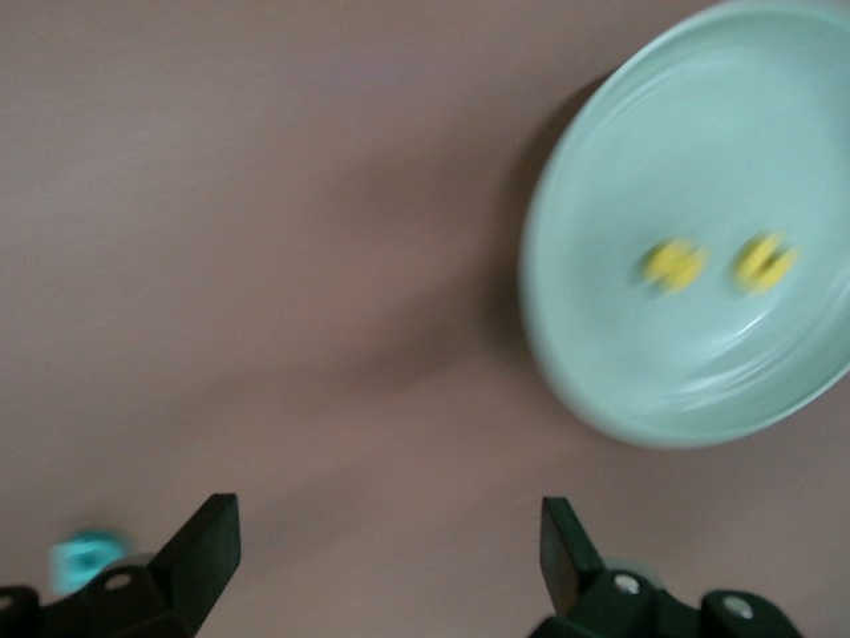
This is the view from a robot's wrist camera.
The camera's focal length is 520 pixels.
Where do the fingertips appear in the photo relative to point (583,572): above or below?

In the photo, the fingertips are above point (583,572).

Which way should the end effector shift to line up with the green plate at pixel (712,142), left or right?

Should be right.

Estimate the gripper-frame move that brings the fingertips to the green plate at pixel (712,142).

Move 0.141 m to the right, 0.132 m up and 0.083 m forward.

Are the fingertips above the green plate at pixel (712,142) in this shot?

No.

